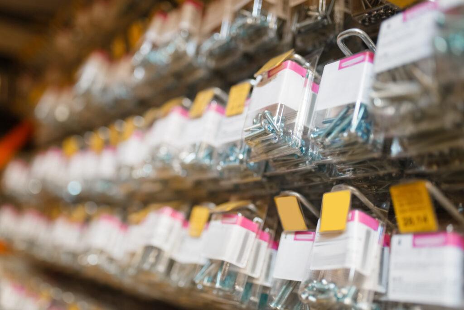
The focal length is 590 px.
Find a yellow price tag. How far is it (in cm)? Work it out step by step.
Location: (413, 208)
Edge pixels: (402, 184), (424, 231)
Size in pixels = sqrt((424 - 402)^2 + (231 - 184)^2) = 52 px
True size: about 4.5 cm
Depth = focal length * true size / size in pixels = 590 * 4.5 / 52 = 51.1 cm
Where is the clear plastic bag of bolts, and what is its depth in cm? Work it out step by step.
Location: (348, 114)
Edge pixels: (346, 30), (350, 176)
Size in pixels = sqrt((350 - 346)^2 + (176 - 30)^2) = 146 px
True size: about 14.0 cm
Depth = focal length * true size / size in pixels = 590 * 14.0 / 146 = 56.6 cm
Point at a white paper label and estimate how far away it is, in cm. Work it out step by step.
Location: (348, 246)
Edge pixels: (310, 266), (379, 226)
Size in pixels = sqrt((379 - 310)^2 + (266 - 226)^2) = 80 px
True size: about 7.3 cm
Depth = focal length * true size / size in pixels = 590 * 7.3 / 80 = 53.8 cm
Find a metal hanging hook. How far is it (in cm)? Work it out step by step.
Location: (364, 201)
Edge pixels: (337, 184), (394, 225)
Size in pixels = sqrt((394 - 337)^2 + (225 - 184)^2) = 70 px
True size: about 6.8 cm
Depth = focal length * true size / size in pixels = 590 * 6.8 / 70 = 57.3 cm
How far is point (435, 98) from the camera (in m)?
0.481
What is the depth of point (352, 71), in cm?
57.1
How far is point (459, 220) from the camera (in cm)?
52.2
